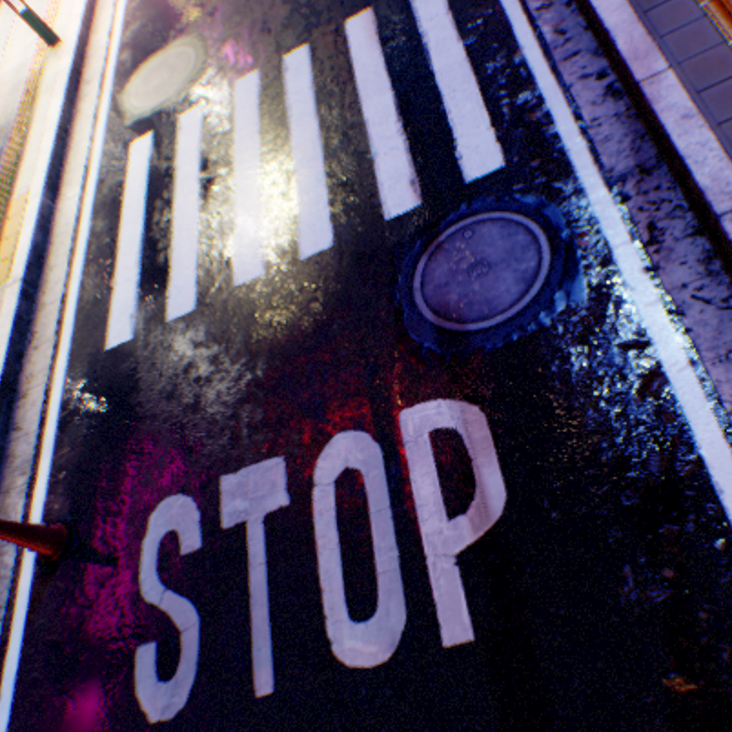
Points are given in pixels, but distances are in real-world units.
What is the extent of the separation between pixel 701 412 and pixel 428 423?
5.45 feet

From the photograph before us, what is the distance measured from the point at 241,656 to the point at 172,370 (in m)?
2.63

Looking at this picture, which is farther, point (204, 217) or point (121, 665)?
point (204, 217)

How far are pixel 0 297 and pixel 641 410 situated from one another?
6.77 meters

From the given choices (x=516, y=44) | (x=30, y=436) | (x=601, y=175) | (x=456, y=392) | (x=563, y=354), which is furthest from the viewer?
(x=30, y=436)

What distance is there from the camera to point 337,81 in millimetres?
6405

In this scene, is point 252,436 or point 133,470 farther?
point 133,470

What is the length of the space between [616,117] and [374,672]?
13.8ft

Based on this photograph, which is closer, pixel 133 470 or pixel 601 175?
pixel 601 175

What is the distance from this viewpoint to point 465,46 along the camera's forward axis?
568 cm

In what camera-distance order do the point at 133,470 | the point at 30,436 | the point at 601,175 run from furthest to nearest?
1. the point at 30,436
2. the point at 133,470
3. the point at 601,175

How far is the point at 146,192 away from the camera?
7.12m

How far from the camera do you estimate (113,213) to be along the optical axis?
723 centimetres

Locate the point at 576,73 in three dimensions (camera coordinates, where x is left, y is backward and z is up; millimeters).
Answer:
(-1718, -4792, 2319)

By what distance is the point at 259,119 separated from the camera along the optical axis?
6.76 m

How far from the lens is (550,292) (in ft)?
12.8

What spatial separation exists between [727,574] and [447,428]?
1.81 metres

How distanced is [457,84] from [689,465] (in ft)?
13.3

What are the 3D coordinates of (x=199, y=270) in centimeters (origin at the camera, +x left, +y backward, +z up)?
(154, -592, 86)

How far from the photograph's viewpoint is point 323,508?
3.91 m

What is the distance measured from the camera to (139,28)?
956 cm

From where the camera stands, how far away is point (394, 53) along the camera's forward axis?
6168 millimetres

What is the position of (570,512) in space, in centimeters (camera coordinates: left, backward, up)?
(-116, -310, -84)
